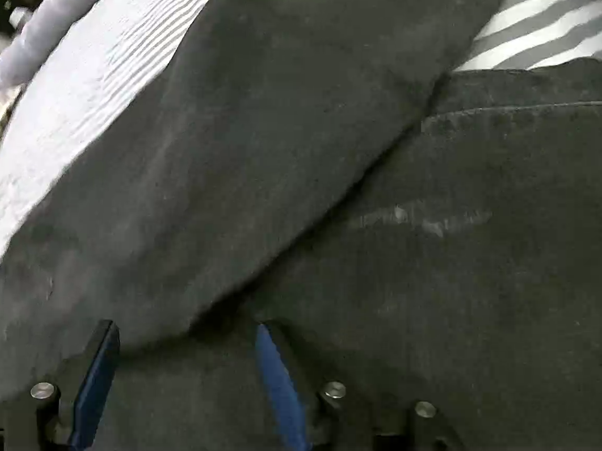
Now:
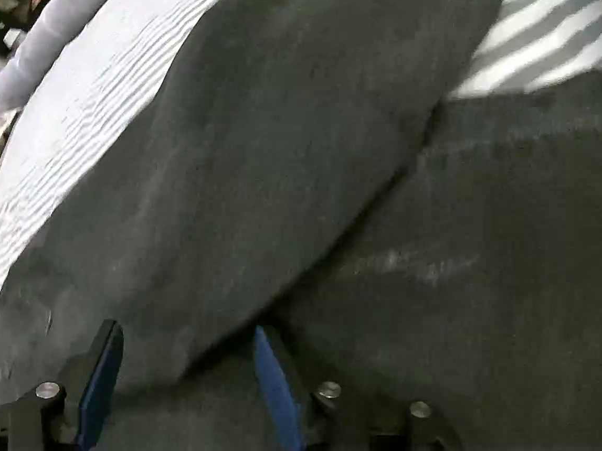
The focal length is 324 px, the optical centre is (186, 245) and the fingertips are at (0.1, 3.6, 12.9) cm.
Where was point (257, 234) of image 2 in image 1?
[265, 192]
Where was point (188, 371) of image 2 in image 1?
[195, 324]
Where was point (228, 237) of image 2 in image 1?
[235, 196]
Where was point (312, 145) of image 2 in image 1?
[320, 110]
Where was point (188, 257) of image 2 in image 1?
[194, 217]
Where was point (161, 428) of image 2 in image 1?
[162, 392]
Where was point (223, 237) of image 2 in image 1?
[230, 197]
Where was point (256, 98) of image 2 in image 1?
[265, 72]
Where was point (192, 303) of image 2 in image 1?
[199, 260]
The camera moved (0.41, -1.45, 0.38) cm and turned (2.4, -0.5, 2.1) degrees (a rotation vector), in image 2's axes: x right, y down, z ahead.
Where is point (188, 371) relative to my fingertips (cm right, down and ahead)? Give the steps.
Match in image 1: (195, 324)
Lens distortion: too large to triangulate
Estimated depth ≈ 12.5 cm
Right of the camera ≈ 0.1 cm
Down from the camera ≈ 5.2 cm
From the fingertips = (right, down, depth) - fingertips = (0.1, 5.2, 12.5) - (0.1, 3.6, 12.9) = (0.0, 1.6, -0.4) cm
Would the fingertips close on that exact spot? maybe
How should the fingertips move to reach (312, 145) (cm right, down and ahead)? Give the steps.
Match in image 1: (320, 110)
Lens distortion: too large to triangulate
Estimated depth ≈ 10.6 cm
Right of the camera ≈ 4.5 cm
Down from the camera ≈ -3.6 cm
From the fingertips = (right, down, depth) - fingertips = (4.5, -3.6, 10.6) - (0.1, 3.6, 12.9) = (4.4, -7.2, -2.3) cm
Would the fingertips close on that exact spot? no
